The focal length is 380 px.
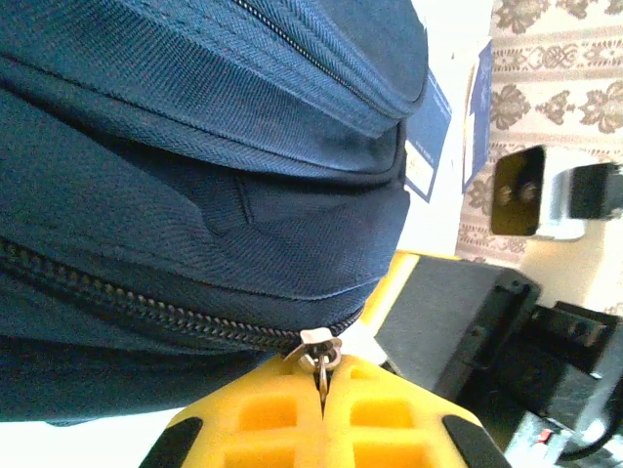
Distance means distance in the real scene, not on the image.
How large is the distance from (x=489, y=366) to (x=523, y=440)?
0.028 metres

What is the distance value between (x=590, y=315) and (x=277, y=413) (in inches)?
4.94

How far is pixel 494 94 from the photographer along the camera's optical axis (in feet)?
1.967

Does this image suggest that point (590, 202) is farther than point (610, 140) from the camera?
No

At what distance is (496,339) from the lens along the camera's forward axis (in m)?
0.149

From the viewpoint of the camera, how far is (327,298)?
0.305 feet

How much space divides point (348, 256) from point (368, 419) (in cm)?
4.1

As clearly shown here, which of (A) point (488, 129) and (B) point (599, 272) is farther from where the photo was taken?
(A) point (488, 129)

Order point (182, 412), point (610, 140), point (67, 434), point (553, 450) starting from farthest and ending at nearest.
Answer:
1. point (610, 140)
2. point (67, 434)
3. point (553, 450)
4. point (182, 412)

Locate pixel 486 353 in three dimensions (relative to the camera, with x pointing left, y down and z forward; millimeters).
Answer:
(-70, 48, 150)

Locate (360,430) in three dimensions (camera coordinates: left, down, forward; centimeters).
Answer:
(-0.8, 3.1, 6.0)

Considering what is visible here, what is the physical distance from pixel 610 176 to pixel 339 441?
0.162 metres

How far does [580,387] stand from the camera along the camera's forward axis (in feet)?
0.398

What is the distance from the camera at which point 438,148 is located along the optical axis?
0.476 m

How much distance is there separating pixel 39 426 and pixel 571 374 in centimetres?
22.7

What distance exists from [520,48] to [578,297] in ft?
1.817

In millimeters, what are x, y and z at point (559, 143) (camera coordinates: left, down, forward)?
(-366, -134, 553)

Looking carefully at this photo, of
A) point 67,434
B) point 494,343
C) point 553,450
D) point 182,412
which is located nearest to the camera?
point 182,412

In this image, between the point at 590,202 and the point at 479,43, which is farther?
the point at 479,43

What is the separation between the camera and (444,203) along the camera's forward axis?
0.535 metres

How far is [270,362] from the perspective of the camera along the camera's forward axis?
0.085 metres

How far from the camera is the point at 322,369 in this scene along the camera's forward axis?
79mm

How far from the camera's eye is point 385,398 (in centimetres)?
7.0
